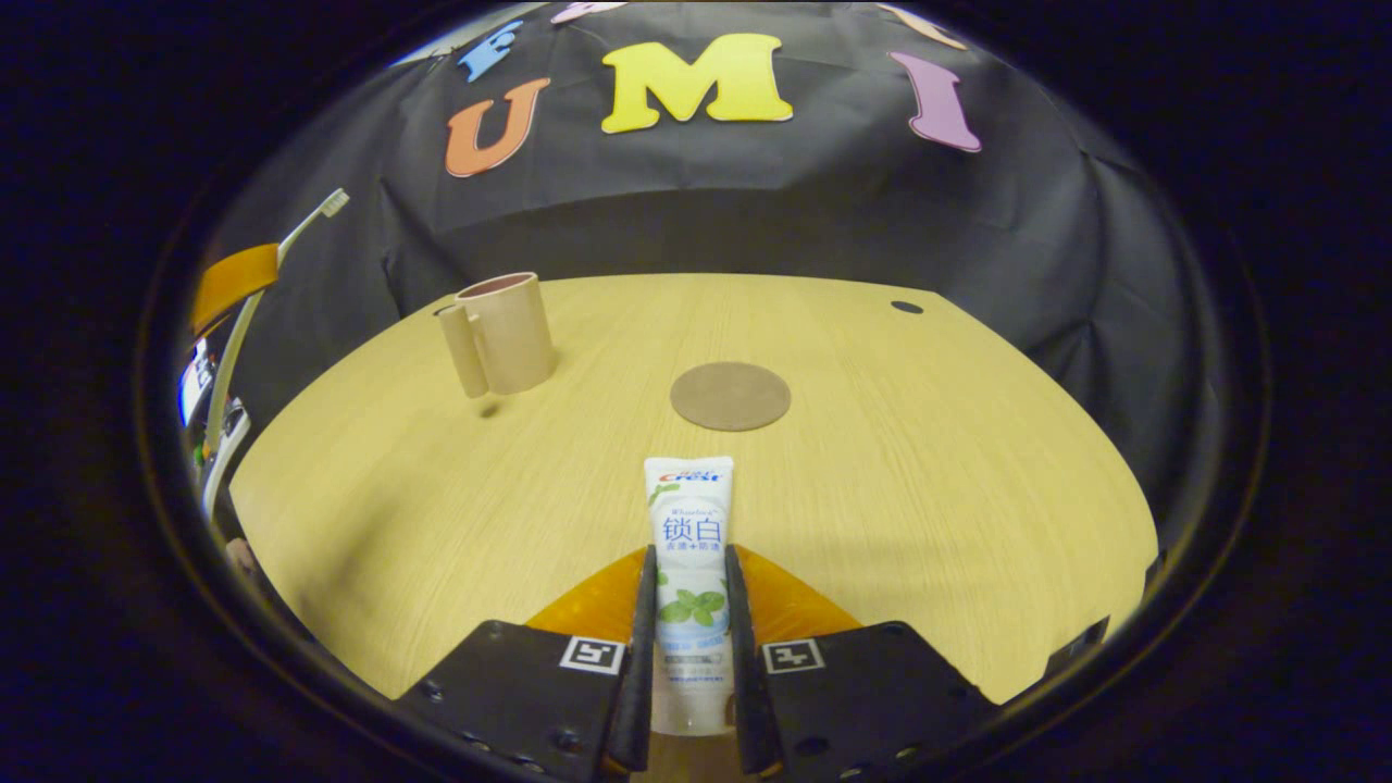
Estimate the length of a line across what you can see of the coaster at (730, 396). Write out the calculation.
Real size ≈ 9.1 cm
Opposite edges: (670, 396), (791, 396)
Apparent size = 791 - 670 = 121 px
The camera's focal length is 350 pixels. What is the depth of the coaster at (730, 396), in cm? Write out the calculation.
Distance from the camera = focal length * real size / apparent size = 350 * 9.1 / 121 = 26.3 cm
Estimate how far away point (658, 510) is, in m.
0.15
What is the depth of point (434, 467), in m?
0.19
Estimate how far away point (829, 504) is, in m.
0.17
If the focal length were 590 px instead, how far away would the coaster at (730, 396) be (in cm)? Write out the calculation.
Distance from the camera = focal length * real size / apparent size = 590 * 9.1 / 121 = 44.4 cm
